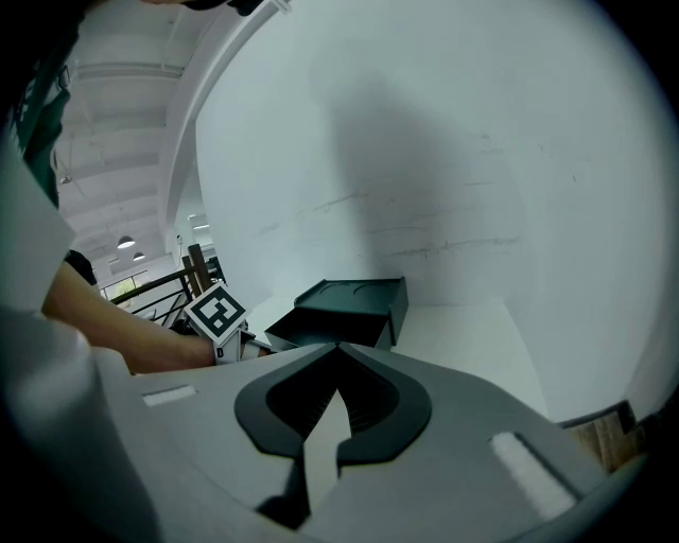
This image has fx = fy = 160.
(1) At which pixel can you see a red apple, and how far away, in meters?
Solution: I don't see a red apple.
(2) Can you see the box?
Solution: yes
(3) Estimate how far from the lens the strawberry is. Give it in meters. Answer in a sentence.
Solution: I can't find the strawberry in this picture.
